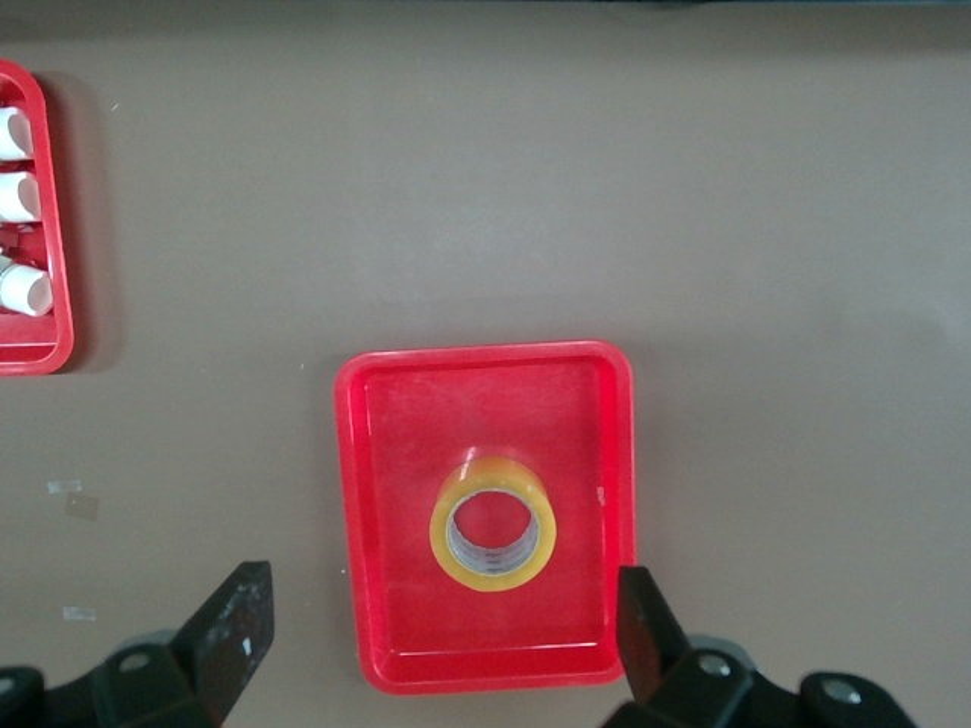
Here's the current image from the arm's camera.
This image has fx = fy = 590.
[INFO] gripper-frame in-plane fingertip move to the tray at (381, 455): 0.09 m to the left; 0.07 m down.
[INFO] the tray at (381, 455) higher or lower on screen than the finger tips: Higher.
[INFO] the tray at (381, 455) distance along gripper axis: 0.39 m.
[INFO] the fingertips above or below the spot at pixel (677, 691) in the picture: Above.
